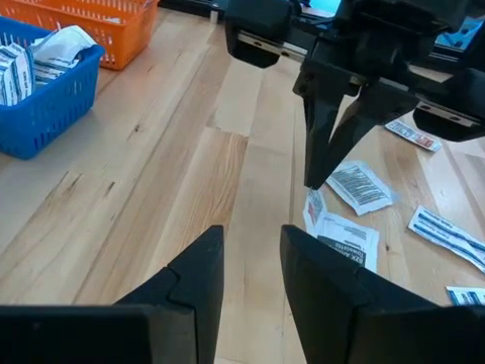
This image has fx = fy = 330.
To point the jaws dead-on at the white blue-printed bandage packet @ column 466, row 296, how much should they move horizontally and vertically in the gripper frame, in cm?
16.5 right, then 10.0 down
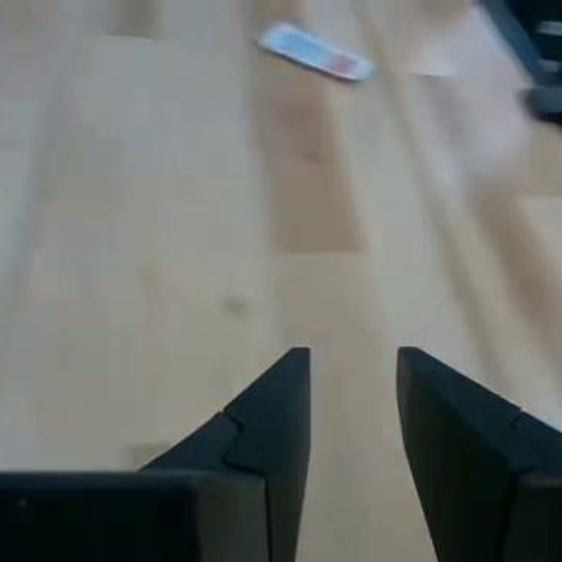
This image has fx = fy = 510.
To point the jaws dead-on at the small white packet @ column 284, row 39, how much should they move horizontally and vertically in the gripper frame, in cm?
2.7 left, then 9.2 up
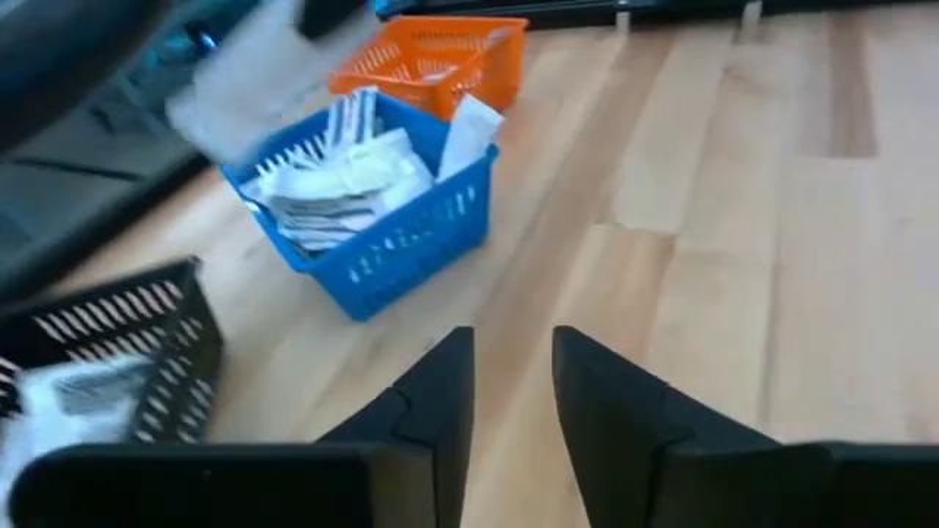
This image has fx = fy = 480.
To point the jaws dead-on at the small white packet @ column 474, row 125, how much should they move horizontally and vertically in the gripper frame, in cm?
1.0 left, then 4.1 up
